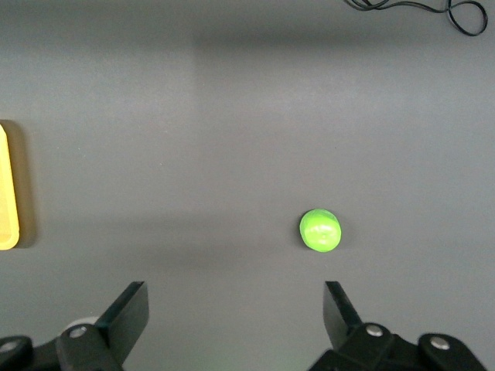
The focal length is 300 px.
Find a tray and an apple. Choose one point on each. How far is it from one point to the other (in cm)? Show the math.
Tray: at (8, 190), depth ≈ 58.3 cm
Apple: at (320, 230), depth ≈ 53.2 cm
Difference in the image plane ≈ 60.4 cm
Depth difference = 58.3 − 53.2 = 5.1 cm
Straight-line distance = √(difference in the image plane² + depth difference²) = √(60.4² + 5.1²) = 60.6 cm
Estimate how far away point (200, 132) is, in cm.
57.6
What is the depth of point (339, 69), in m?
0.548
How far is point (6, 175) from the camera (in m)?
0.576
